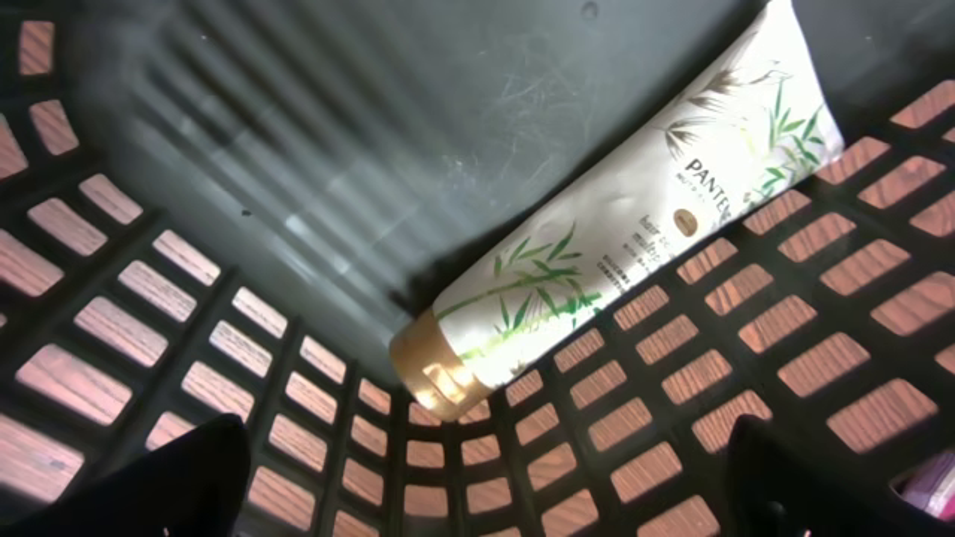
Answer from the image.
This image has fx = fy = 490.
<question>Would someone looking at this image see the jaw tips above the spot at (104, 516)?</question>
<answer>Yes.</answer>
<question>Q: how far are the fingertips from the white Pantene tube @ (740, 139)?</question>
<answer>The gap is 0.159 m.</answer>
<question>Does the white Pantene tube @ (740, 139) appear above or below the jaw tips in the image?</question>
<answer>In the image, the white Pantene tube @ (740, 139) is above the jaw tips.</answer>
